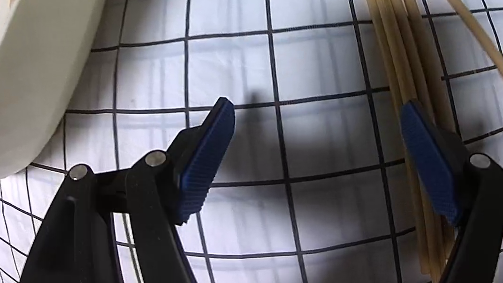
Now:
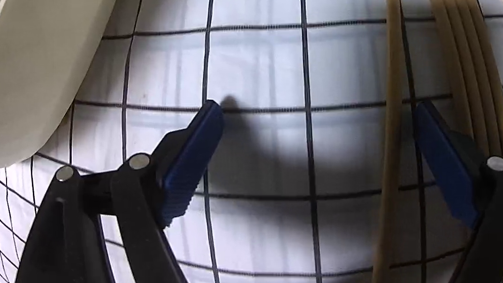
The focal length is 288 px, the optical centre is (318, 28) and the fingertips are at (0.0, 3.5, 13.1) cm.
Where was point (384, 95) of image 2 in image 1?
[343, 88]
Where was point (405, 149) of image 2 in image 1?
[366, 134]
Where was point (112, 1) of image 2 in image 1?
[98, 16]
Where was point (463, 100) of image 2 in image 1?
[411, 90]
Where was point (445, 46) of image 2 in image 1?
[394, 43]
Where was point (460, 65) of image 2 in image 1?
[408, 60]
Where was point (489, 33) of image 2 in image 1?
[436, 30]
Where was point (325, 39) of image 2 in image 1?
[289, 42]
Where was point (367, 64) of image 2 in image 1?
[326, 62]
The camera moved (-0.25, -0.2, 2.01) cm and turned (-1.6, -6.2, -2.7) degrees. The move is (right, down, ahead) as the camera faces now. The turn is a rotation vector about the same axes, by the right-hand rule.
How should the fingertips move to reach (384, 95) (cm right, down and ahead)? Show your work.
Match in image 1: (343, 88)
Lens distortion: small
Corrected for the turn = (343, 88) rotated by (1.6, 6.2, 2.7) degrees = (372, 82)
Disparity in y = 82 - 95 = -13 px
Pixels from centre = 82 - 28 = 54 px
Depth = (focal length × move down - pixels from centre × move ahead) / disparity = (288 × (-0.2) - 54 × 2.01) / (-13) = (-57.6 - 108.54) / (-13) = -166.14 / (-13) = 12.8 cm
Right of the camera ≈ 3.1 cm
Down from the camera ≈ 3.1 cm
From the fingertips = (right, down, depth) - fingertips = (3.1, 3.1, 12.8) - (0.0, 3.5, 13.1) = (3.1, -0.4, -0.3) cm
Would the fingertips close on that exact spot? maybe
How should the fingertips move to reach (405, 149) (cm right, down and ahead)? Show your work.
Match in image 1: (366, 134)
Lens distortion: too large to triangulate
Estimated depth ≈ 11.2 cm
Right of the camera ≈ 3.7 cm
Down from the camera ≈ 5.2 cm
From the fingertips = (right, down, depth) - fingertips = (3.7, 5.2, 11.2) - (0.0, 3.5, 13.1) = (3.7, 1.7, -1.9) cm
Would the fingertips close on that exact spot? maybe
